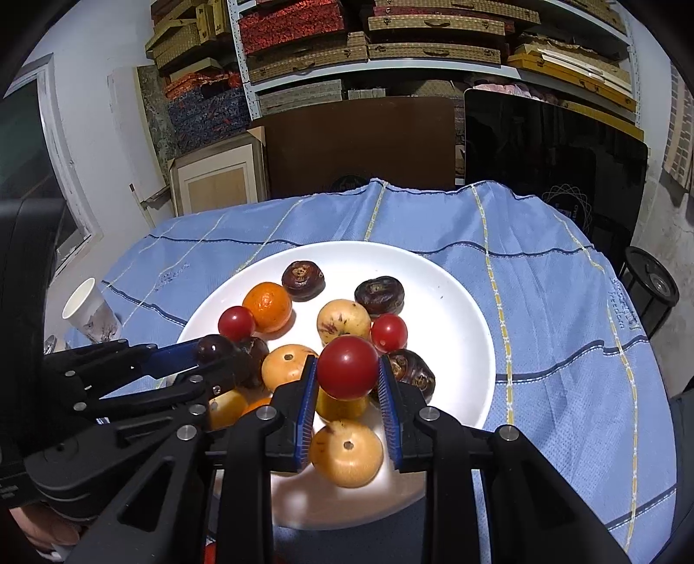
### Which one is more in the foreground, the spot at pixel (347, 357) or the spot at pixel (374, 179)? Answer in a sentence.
The spot at pixel (347, 357) and the spot at pixel (374, 179) differ in depth, and the closer of them is the spot at pixel (347, 357).

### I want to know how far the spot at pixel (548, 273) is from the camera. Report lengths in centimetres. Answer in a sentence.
The distance between the lens and the spot at pixel (548, 273) is 24.3 centimeters.

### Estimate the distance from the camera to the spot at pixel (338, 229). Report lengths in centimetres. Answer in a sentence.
The distance from the camera to the spot at pixel (338, 229) is 36.5 centimeters.

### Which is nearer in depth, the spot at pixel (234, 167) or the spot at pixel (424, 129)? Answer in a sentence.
Of the spot at pixel (234, 167) and the spot at pixel (424, 129), the shallower in depth is the spot at pixel (424, 129).

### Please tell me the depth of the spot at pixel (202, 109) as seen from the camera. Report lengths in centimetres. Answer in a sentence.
Judging by eye, the spot at pixel (202, 109) is 101.5 centimeters from the camera.

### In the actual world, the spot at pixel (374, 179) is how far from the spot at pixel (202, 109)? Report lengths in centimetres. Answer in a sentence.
The distance separating the spot at pixel (374, 179) and the spot at pixel (202, 109) is roughly 129.9 centimeters.

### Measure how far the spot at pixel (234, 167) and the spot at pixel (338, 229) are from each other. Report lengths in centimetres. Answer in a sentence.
Measured in 3D, the distance from the spot at pixel (234, 167) to the spot at pixel (338, 229) is 102.8 centimeters.

